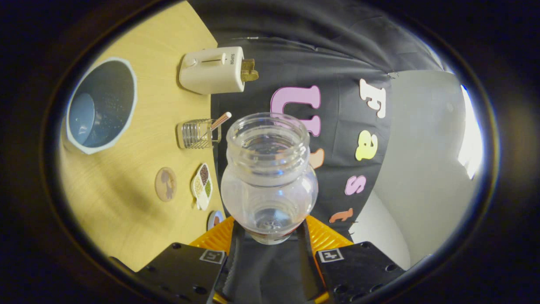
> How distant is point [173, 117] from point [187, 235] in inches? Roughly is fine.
15 in.
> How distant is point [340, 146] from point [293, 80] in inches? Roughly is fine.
22 in.
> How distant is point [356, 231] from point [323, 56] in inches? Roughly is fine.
73 in.
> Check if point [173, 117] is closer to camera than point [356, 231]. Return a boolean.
True
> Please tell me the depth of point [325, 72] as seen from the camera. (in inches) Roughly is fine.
29 in.
